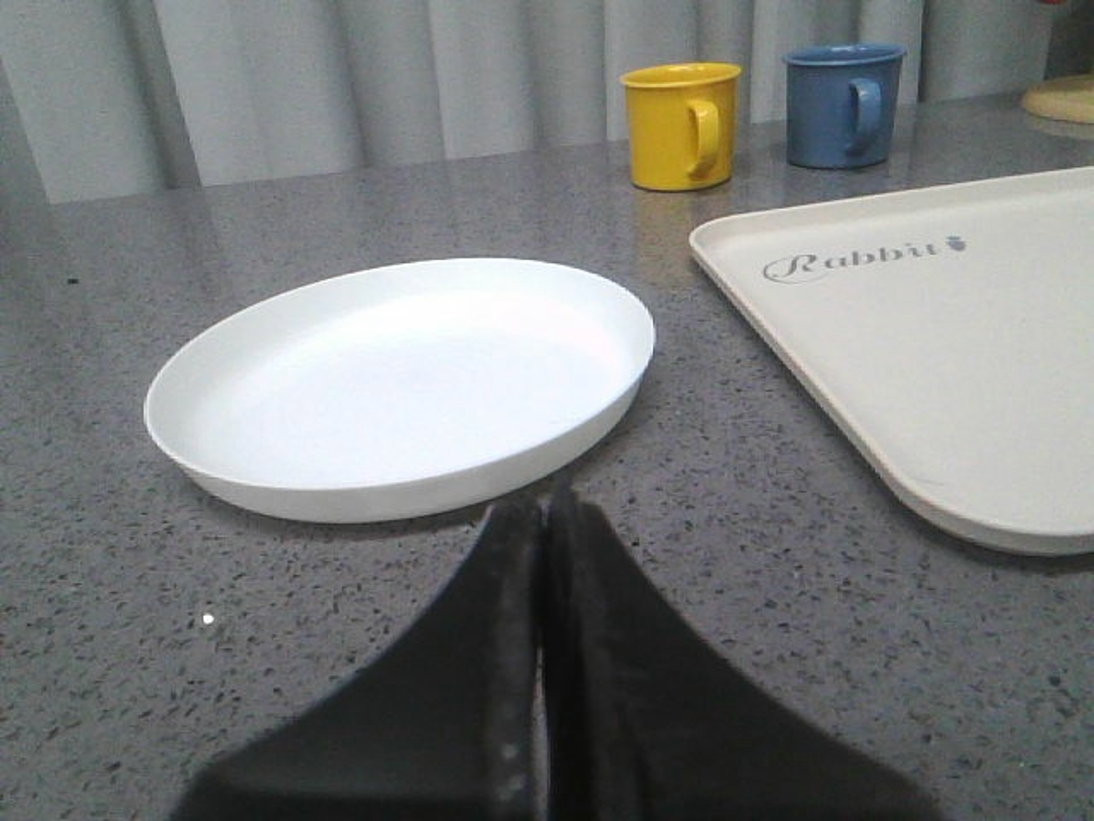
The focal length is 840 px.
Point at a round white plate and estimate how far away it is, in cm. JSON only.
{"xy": [402, 385], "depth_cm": 33.5}
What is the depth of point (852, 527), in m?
0.230
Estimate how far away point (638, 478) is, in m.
0.261
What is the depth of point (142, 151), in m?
0.680
